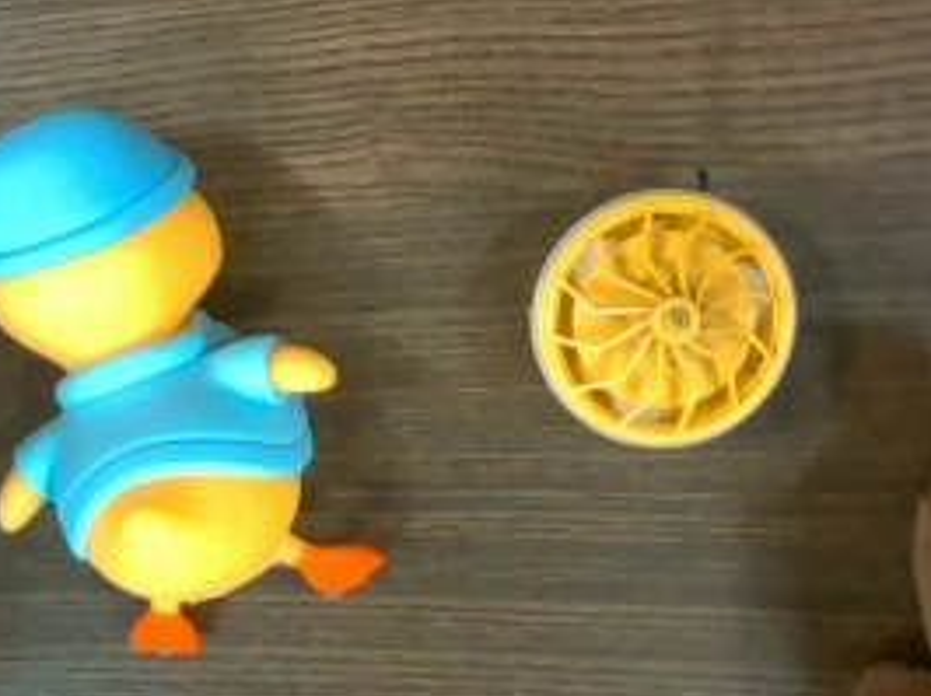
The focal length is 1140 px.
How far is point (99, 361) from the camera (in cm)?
23.4
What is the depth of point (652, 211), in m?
0.226
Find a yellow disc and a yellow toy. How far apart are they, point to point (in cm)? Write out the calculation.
Yellow disc: at (663, 313), depth ≈ 22.1 cm
Yellow toy: at (166, 463), depth ≈ 21.8 cm
Gap in the image plane ≈ 10.1 cm
Depth gap = 22.1 − 21.8 = 0.3 cm
Straight-line distance = √(gap in the image plane² + depth gap²) = √(10.1² + 0.3²) = 10.1 cm
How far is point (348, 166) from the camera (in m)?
0.255
